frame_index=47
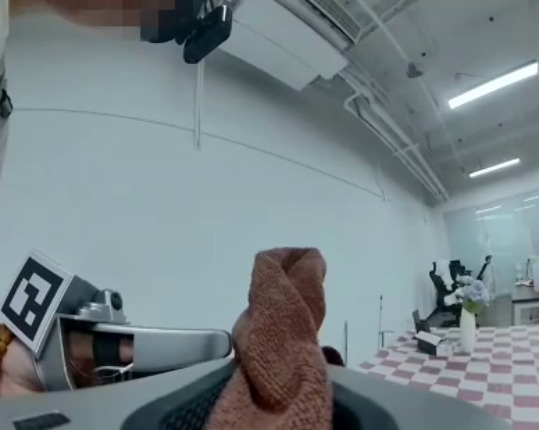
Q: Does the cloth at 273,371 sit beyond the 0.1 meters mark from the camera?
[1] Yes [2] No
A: [2]
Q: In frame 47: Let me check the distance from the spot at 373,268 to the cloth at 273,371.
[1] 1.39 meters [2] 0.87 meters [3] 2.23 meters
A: [3]
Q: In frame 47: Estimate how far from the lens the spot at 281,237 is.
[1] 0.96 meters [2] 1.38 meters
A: [2]
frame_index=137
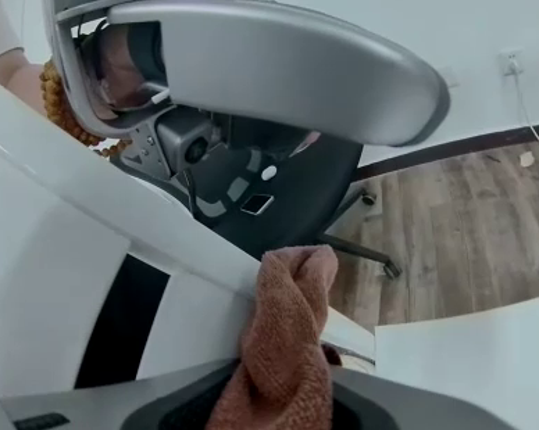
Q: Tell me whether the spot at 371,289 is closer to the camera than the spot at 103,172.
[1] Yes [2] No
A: [2]
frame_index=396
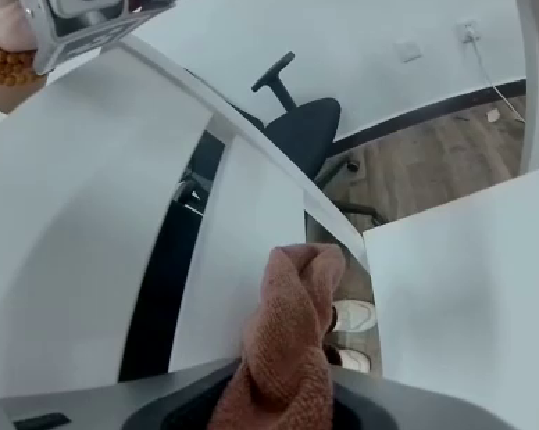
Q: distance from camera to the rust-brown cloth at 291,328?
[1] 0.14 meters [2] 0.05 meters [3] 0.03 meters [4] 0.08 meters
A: [4]
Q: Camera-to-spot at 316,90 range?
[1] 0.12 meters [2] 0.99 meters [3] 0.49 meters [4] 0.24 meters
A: [2]
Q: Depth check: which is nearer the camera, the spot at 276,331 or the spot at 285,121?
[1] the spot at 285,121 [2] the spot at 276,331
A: [2]
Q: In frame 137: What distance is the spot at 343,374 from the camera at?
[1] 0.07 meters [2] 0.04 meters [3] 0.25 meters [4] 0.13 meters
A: [1]
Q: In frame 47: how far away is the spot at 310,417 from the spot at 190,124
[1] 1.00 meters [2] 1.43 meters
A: [2]
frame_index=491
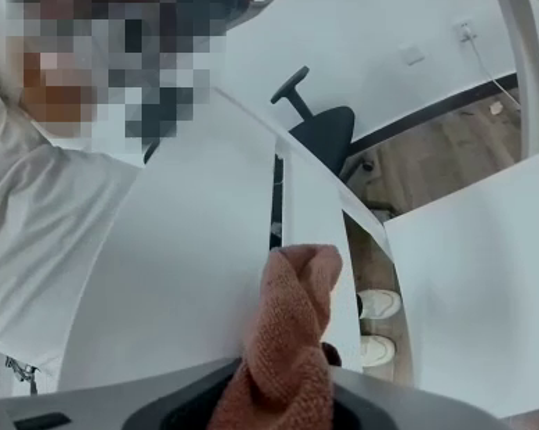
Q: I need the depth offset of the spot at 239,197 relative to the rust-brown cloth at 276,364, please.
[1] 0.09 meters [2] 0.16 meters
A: [1]
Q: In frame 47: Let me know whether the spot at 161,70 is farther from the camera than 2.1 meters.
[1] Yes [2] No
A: [2]
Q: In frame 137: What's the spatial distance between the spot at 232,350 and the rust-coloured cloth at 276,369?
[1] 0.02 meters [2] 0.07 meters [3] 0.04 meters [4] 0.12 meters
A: [3]
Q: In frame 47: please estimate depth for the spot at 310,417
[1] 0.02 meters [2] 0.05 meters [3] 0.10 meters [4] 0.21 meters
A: [2]
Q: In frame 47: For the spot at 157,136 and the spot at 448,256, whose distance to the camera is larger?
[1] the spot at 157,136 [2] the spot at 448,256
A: [2]
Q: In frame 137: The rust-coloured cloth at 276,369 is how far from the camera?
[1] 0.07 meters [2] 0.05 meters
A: [1]
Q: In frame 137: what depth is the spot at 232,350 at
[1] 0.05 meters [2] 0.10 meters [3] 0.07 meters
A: [2]
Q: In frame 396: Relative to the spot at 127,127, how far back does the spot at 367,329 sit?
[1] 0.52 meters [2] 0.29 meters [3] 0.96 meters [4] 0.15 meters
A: [1]
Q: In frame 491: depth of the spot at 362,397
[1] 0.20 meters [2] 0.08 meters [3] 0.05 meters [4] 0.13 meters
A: [3]
